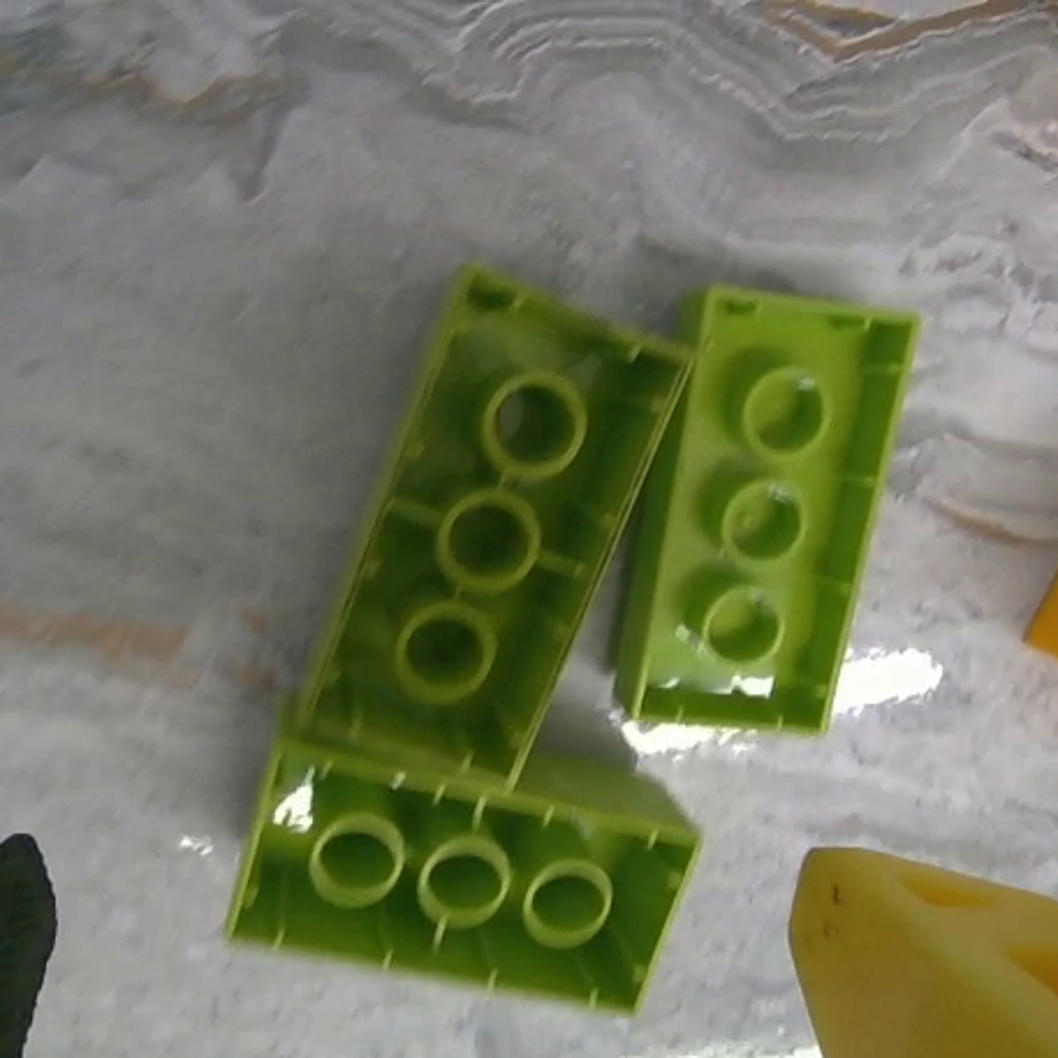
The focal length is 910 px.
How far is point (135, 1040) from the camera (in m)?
0.157
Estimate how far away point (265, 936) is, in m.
0.130
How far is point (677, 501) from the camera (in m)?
0.129
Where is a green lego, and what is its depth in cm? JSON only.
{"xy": [755, 510], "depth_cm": 13.4}
